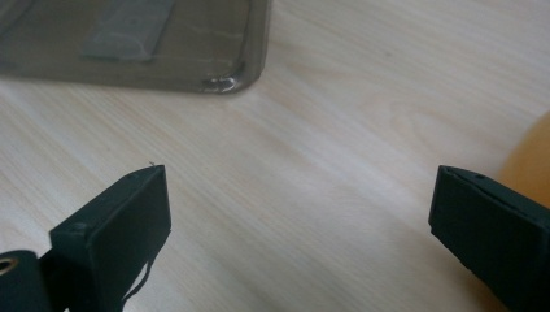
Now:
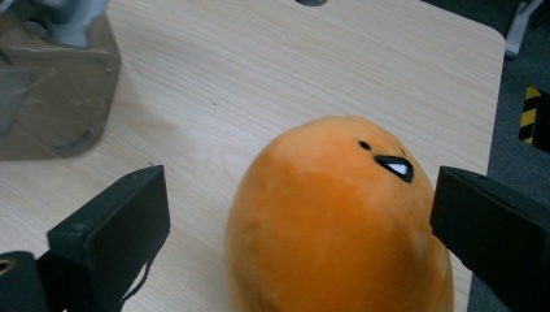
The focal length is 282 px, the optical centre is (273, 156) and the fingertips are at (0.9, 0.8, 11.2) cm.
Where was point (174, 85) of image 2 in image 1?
[335, 28]
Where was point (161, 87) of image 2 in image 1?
[320, 30]
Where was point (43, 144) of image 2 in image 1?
[190, 77]
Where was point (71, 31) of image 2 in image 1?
out of view
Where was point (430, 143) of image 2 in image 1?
out of view
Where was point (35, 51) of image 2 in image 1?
out of view
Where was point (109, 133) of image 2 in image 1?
[266, 73]
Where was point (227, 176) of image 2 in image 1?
[422, 142]
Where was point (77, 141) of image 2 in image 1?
[229, 77]
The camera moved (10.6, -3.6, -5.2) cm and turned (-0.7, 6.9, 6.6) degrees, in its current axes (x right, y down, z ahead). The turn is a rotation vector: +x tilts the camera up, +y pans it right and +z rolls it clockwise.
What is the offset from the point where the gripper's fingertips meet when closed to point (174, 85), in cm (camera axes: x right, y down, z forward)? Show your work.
Same point in image 1: (335, 28)
Lens distortion: small
With the camera's turn undone = (335, 28) rotated by (0.7, -6.9, -6.6) degrees = (285, 22)
Disparity in x = 285 − 174 = 111 px
Pixels from centre = 285 − 273 = 12 px
Depth = (focal length × move right − pixels from centre × move ahead) ÷ disparity = (282 × 10.6 − 12 × (-5.2)) ÷ 111 = (2989.2 − (-62.4)) ÷ 111 = 3051.6 ÷ 111 = 27.5 cm
Right of the camera = (x − centre x) × depth ÷ focal length = (174 − 273) × 27.5 ÷ 282 = -9.7 cm
Down from the camera = (y − centre y) × depth ÷ focal length = (85 − 156) × 27.5 ÷ 282 = -6.9 cm
Offset = (right, down, depth) − fingertips = (-9.7, -6.9, 27.5) − (0.9, 0.8, 11.2) = (-10.6, -7.7, 16.3) cm
Would closing now pinch that exact spot? no
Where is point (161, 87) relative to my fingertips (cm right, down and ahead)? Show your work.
Same point in image 1: (320, 30)
Lens distortion: small
With the camera's turn undone = (320, 30) rotated by (0.7, -6.9, -6.6) degrees = (271, 24)
Disparity in x = 271 − 161 = 110 px
Pixels from centre = 271 − 273 = -2 px
Depth = (focal length × move right − pixels from centre × move ahead) ÷ disparity = (282 × 10.6 − (-2) × (-5.2)) ÷ 110 = (2989.2 − 10.4) ÷ 110 = 2978.8 ÷ 110 = 27.1 cm
Right of the camera = (x − centre x) × depth ÷ focal length = (161 − 273) × 27.1 ÷ 282 = -10.8 cm
Down from the camera = (y − centre y) × depth ÷ focal length = (87 − 156) × 27.1 ÷ 282 = -6.6 cm
Offset = (right, down, depth) − fingertips = (-10.8, -6.6, 27.1) − (0.9, 0.8, 11.2) = (-11.7, -7.4, 15.9) cm
Would closing now pinch that exact spot? no
